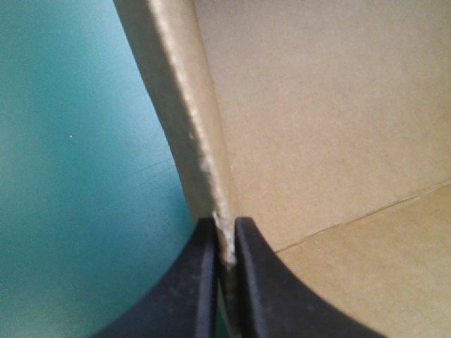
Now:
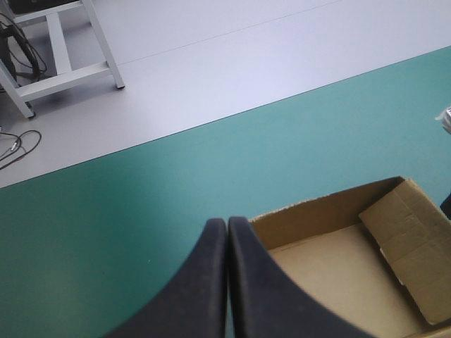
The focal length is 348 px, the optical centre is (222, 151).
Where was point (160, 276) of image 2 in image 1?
[78, 168]
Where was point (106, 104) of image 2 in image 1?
out of view
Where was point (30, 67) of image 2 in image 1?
out of view
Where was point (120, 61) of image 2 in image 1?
out of view
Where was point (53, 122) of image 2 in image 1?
out of view
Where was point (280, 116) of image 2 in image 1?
out of view
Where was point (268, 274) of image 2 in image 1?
on the gripper
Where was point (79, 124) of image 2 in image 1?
out of view
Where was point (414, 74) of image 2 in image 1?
out of view
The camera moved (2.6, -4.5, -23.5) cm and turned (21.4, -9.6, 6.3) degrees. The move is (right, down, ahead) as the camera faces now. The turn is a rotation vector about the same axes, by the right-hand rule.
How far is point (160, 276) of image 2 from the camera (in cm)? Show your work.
In image 1: (78, 168)
Lens distortion: small
Corrected for the turn = (78, 168) rotated by (-21.4, 9.6, -6.3) degrees = (142, 316)
Parallax in y = 316 − 276 = 40 px
Pixels from centre = 316 − 151 = 165 px
Depth = (focal length × move down − pixels from centre × move ahead) / parallax = (348 × (-4.5) − 165 × (-23.5)) / 40 = (-1566 − (-3877.5)) / 40 = 2311.5 / 40 = 57.8 cm
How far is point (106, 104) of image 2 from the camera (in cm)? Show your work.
In image 1: out of view, so can't triangulate
Depth ≈ 186.3 cm
